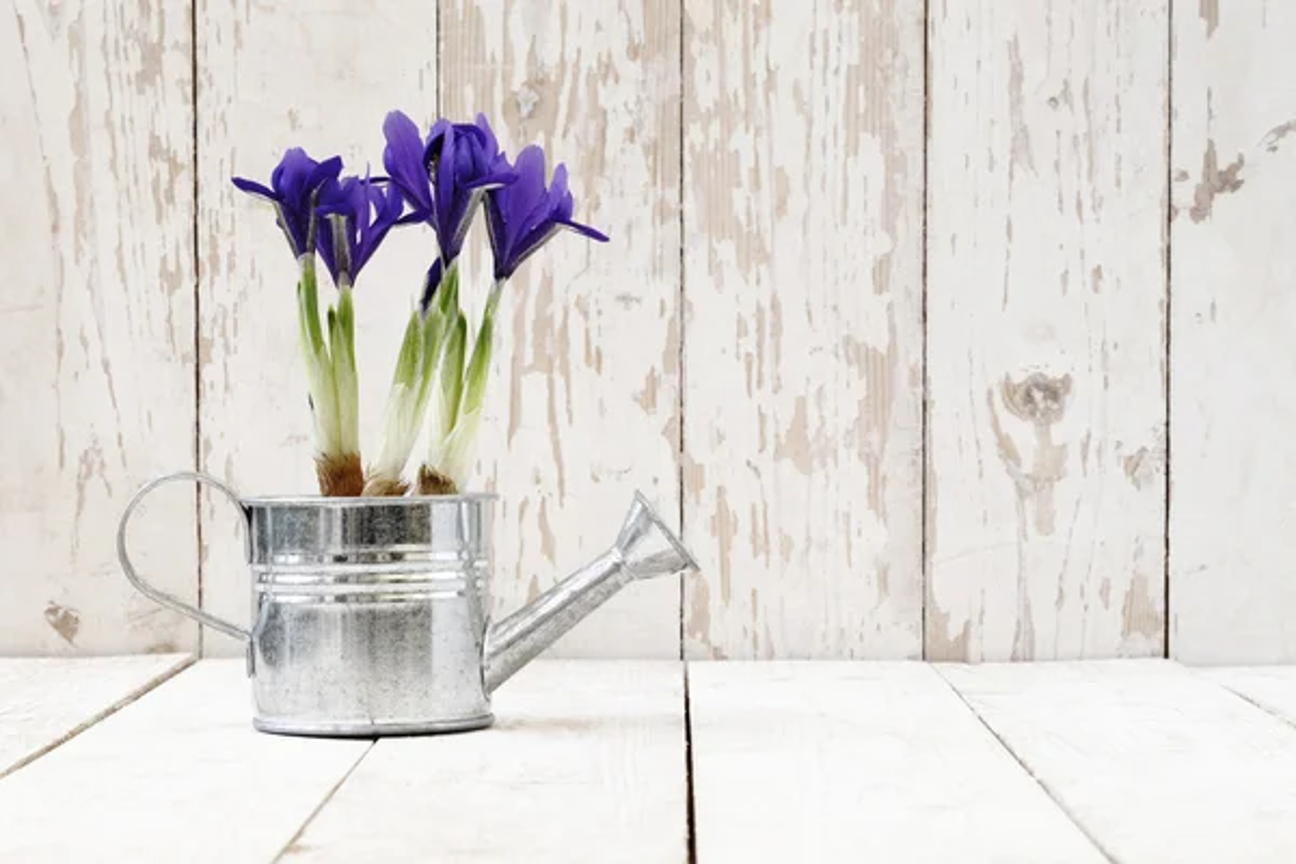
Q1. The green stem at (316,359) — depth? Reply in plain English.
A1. I'd estimate 925 millimetres.

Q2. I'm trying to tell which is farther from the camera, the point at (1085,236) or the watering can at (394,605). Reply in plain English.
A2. I think the point at (1085,236).

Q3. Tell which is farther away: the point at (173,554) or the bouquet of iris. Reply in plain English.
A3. The point at (173,554) is further away.

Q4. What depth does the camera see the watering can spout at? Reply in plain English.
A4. I'd say 924 millimetres.

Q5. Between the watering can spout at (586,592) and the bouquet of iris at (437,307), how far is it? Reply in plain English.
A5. They're about 111 millimetres apart.

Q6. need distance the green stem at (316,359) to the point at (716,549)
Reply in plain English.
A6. 246 millimetres

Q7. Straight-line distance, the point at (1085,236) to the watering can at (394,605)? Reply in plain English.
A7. 367 millimetres

